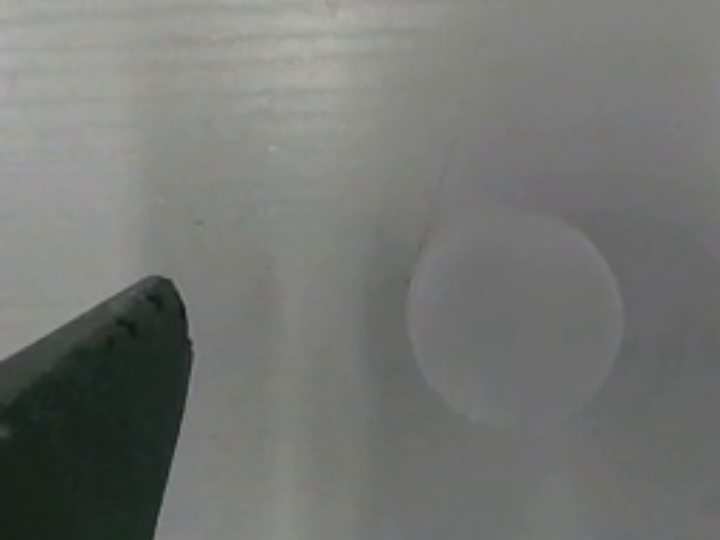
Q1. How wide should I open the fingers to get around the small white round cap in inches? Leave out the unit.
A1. 1.6

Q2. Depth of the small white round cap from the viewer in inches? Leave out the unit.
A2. 8.2

